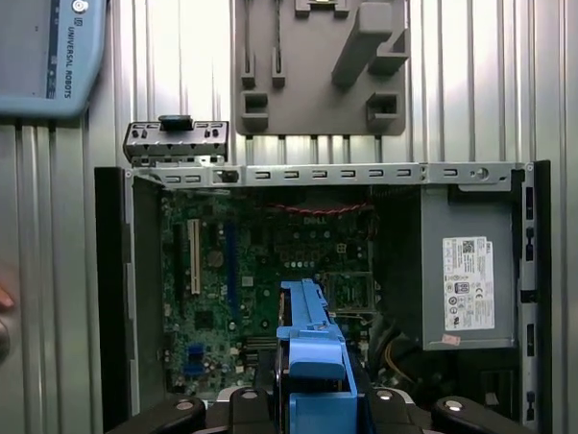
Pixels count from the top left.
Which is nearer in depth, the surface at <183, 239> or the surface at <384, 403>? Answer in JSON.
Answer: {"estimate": "surface at <384, 403>"}
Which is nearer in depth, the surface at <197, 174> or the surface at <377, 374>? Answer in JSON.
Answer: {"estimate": "surface at <197, 174>"}
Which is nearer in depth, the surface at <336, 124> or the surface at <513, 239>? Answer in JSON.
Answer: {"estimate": "surface at <513, 239>"}
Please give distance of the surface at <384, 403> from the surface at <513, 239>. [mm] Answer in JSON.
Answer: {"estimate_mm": 266}
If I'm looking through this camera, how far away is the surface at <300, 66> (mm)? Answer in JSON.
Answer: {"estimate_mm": 459}
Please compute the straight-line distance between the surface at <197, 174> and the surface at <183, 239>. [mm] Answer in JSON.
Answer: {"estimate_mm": 168}
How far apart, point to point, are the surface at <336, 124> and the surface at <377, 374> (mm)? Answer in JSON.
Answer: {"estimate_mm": 302}
